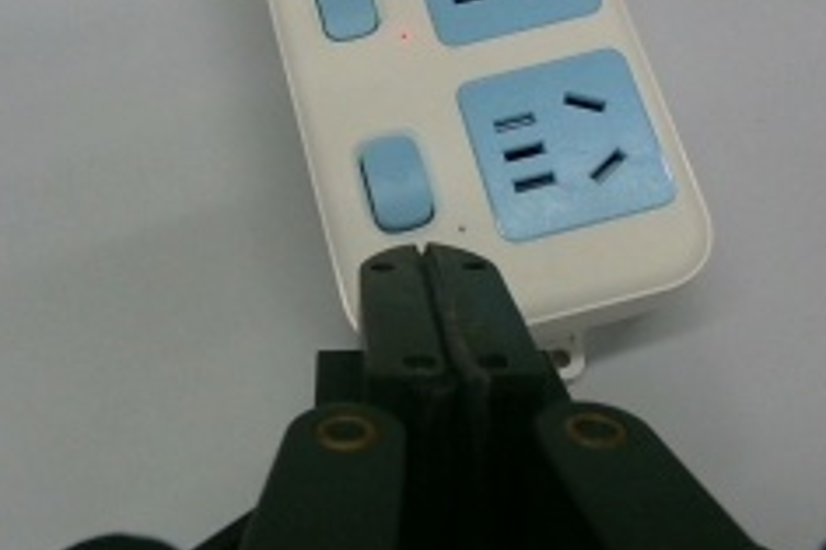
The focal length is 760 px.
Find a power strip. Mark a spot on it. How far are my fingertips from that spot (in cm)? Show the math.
Where the fingertips would meet: pixel (425, 306), depth ≈ 11.4 cm
Power strip: pixel (484, 61), depth ≈ 15.0 cm
Ahead = object depth − fingertip depth = 15.0 − 11.4 = 3.6 cm
Right of the fingertips ≈ 1.5 cm
Down from the fingertips ≈ -4.6 cm
Straight-line distance = √(ahead² + right² + down²) = √(3.6² + 1.5² + (-4.6)²) = 6.0 cm
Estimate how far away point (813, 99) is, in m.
0.18
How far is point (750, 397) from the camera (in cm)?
15.9
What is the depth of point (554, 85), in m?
0.15
